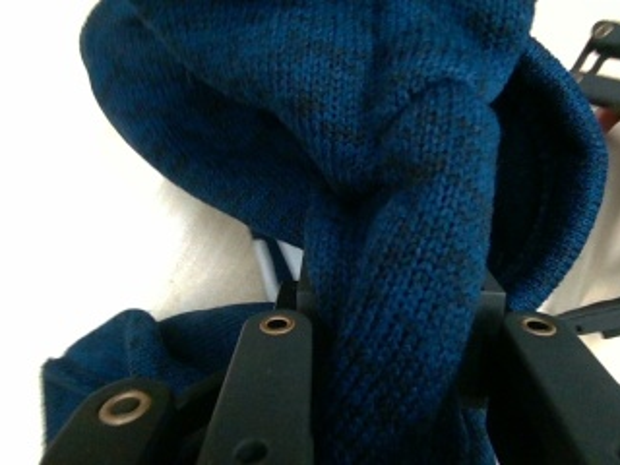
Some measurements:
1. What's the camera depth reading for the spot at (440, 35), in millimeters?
about 80 mm
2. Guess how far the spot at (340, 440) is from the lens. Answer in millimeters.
about 68 mm
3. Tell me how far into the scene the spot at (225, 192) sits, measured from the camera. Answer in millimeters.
about 121 mm
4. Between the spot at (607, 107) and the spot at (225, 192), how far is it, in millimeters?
about 173 mm
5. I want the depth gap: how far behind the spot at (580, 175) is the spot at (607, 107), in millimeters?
about 76 mm
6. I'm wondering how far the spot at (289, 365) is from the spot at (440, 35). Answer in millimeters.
about 67 mm
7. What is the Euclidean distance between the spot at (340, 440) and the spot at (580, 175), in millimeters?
about 86 mm
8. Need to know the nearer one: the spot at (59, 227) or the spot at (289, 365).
the spot at (289, 365)
